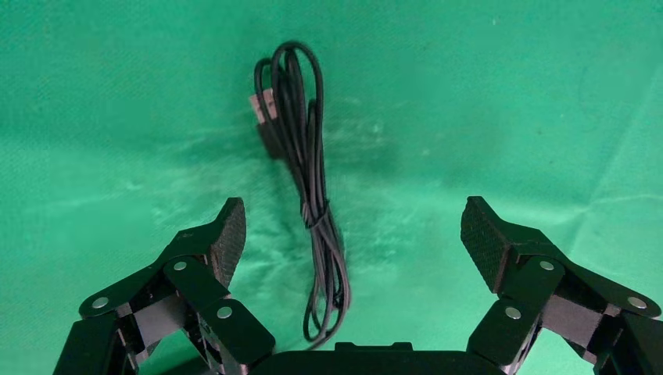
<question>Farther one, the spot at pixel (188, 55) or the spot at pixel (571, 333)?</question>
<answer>spot at pixel (188, 55)</answer>
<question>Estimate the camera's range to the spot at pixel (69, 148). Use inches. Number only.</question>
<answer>5.9</answer>
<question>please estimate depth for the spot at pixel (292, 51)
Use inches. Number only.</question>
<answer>5.9</answer>
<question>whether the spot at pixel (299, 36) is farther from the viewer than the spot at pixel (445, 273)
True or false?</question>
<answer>false</answer>
